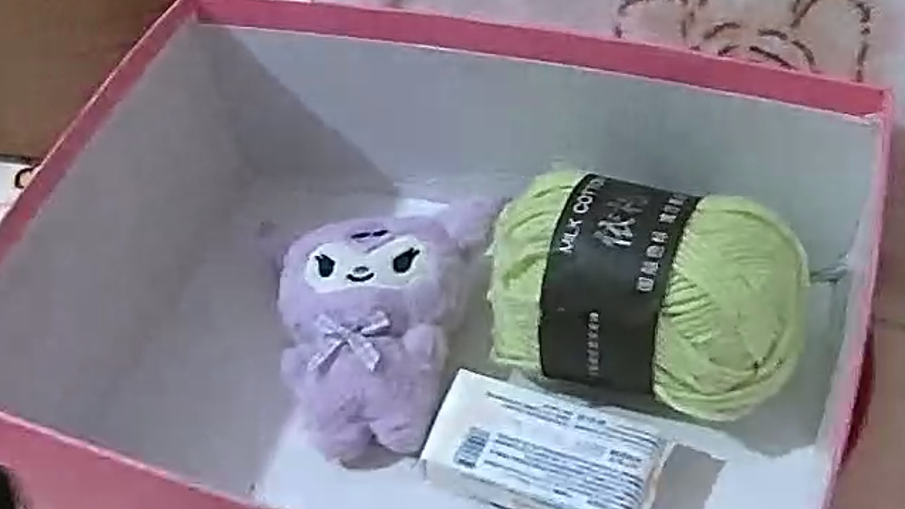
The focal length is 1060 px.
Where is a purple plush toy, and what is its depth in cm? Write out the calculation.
Position in the image: (371, 292)
Edge pixels: (324, 452), (394, 216)
Span in pixels = sqrt((394 - 324)**2 + (452 - 216)**2) = 246 px
Physical span ~ 9.8 cm
Depth = focal length * physical span / span in pixels = 1060 * 9.8 / 246 = 42.2 cm
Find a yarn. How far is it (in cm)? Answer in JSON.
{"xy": [733, 317], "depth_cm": 34.2}
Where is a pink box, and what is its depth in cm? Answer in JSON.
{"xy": [103, 350], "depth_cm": 42.0}
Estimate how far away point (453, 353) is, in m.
0.41
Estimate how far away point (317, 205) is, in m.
0.48
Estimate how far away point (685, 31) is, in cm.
36.5
